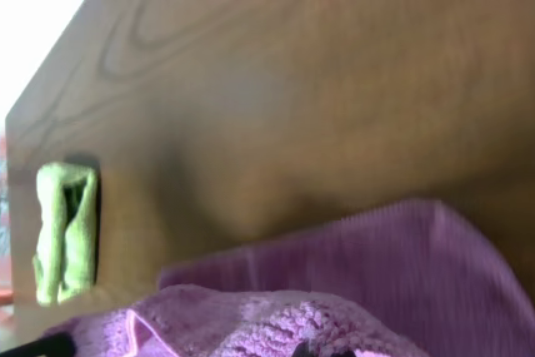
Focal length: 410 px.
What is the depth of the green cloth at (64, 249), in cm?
47.0
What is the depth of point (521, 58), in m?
0.149
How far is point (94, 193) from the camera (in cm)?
43.2
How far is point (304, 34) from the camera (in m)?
0.224
